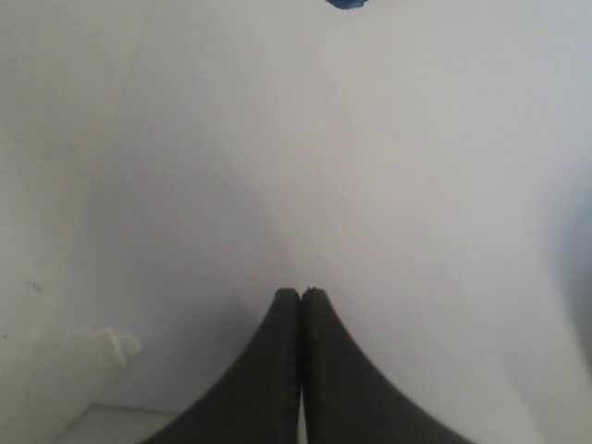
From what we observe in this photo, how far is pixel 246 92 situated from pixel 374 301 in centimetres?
7.1

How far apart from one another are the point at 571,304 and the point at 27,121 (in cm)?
18.6

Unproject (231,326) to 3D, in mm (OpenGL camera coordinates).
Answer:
(-16, -31, -115)

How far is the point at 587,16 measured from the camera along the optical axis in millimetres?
225

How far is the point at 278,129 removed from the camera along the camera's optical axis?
5.19 inches

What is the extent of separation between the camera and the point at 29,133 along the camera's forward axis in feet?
0.339

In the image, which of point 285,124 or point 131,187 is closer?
point 131,187

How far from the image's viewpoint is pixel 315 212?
0.132 meters

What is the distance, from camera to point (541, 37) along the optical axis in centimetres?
20.2

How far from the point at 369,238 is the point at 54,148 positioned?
0.088 meters

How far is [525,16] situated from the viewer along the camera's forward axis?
0.654 feet

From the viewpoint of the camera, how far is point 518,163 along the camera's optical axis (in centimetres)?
17.6

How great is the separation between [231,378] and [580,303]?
0.506 ft

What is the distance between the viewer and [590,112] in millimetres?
207

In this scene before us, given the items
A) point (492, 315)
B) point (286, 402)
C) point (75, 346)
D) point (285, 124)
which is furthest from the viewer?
point (492, 315)

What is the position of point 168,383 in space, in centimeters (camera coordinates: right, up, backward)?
(-2.9, -4.2, -10.6)

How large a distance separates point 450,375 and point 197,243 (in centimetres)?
8.8

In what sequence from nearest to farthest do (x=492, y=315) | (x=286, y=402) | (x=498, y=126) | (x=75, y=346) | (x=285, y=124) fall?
(x=286, y=402)
(x=75, y=346)
(x=285, y=124)
(x=492, y=315)
(x=498, y=126)

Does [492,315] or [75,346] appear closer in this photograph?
[75,346]

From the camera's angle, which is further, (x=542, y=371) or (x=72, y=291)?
(x=542, y=371)

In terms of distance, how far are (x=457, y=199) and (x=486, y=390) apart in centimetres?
6.2

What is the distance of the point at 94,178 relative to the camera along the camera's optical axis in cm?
10.7

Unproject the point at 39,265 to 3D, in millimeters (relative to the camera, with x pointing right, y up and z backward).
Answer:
(-55, -14, -99)
